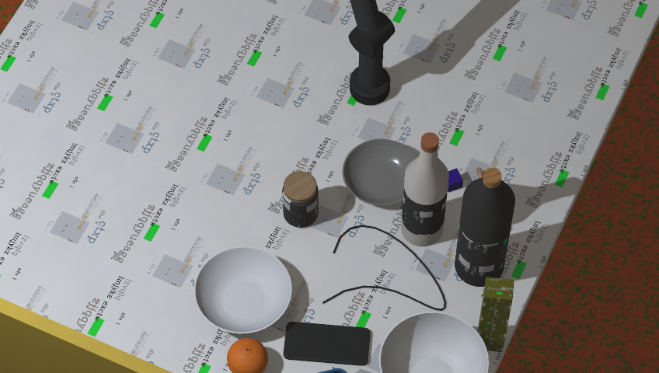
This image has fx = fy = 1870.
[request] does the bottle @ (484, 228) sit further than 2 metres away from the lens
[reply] Yes
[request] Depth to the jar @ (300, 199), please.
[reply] It's about 3.29 metres away.
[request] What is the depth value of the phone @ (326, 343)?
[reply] Maybe 3.25 metres.
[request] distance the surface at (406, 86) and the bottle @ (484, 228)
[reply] The distance is about 0.49 metres.
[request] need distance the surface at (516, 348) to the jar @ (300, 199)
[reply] Somewhere around 0.87 metres.
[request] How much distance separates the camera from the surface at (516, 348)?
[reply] Close to 3.96 metres.
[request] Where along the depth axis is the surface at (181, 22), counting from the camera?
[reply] Depth: 3.60 metres.
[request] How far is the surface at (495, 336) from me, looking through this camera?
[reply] I'd estimate 3.20 metres.
